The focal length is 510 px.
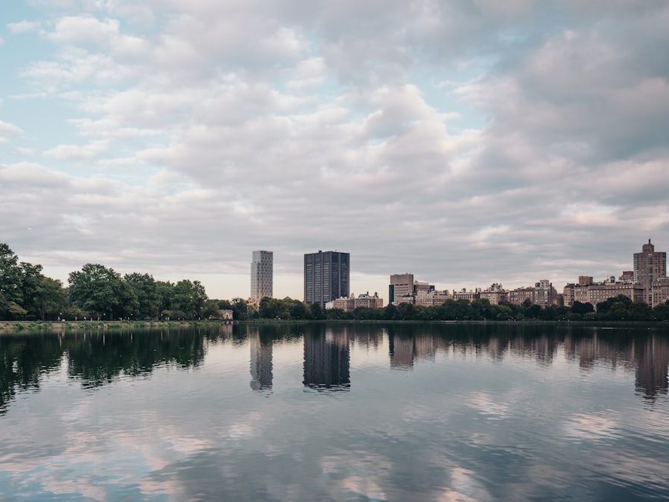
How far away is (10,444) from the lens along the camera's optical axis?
2662cm

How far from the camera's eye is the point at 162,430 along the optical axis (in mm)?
30171

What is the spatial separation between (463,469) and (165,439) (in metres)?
16.0

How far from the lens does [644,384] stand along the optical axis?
51150mm

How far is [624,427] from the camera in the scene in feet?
107

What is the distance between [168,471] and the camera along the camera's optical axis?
75.2 feet

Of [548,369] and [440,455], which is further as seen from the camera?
[548,369]

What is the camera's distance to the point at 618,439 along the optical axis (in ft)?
96.9

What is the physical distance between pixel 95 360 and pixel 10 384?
21.5 meters

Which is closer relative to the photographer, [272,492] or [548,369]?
[272,492]

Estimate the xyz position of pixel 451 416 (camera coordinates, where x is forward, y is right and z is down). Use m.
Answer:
(35.07, 8.02, 11.37)

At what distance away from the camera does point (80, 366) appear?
5983 cm

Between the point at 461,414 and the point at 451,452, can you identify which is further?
the point at 461,414

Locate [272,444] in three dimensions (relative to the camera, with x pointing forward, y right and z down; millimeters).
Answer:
(27416, -3399, 10497)

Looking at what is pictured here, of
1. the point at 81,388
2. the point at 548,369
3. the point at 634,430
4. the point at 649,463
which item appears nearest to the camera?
the point at 649,463

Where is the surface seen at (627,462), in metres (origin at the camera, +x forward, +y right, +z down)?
(25.48, 14.40, 10.44)

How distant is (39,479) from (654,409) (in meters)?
40.4

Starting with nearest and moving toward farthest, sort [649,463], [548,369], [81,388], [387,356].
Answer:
[649,463] → [81,388] → [548,369] → [387,356]

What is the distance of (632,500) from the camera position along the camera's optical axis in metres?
20.6

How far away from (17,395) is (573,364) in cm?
6392

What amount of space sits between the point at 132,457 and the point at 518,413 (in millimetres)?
25925

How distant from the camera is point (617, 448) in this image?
91.5ft

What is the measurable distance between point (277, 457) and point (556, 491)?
12.7 m
